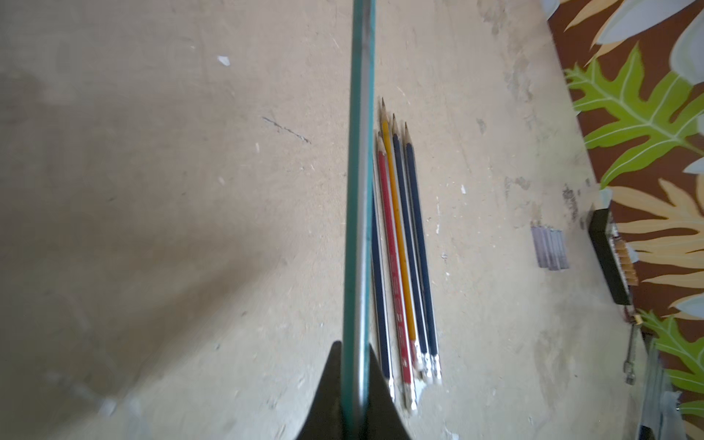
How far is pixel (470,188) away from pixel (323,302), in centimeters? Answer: 18.1 cm.
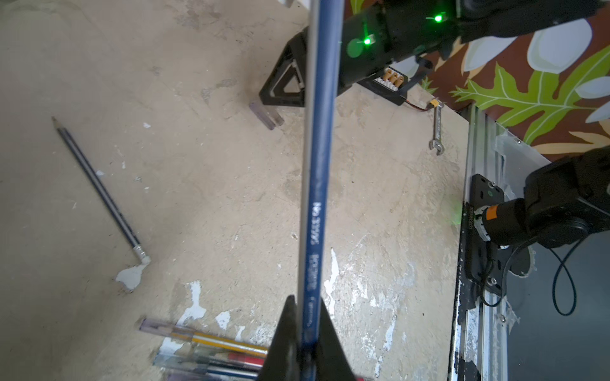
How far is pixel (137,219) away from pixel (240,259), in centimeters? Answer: 11.5 cm.
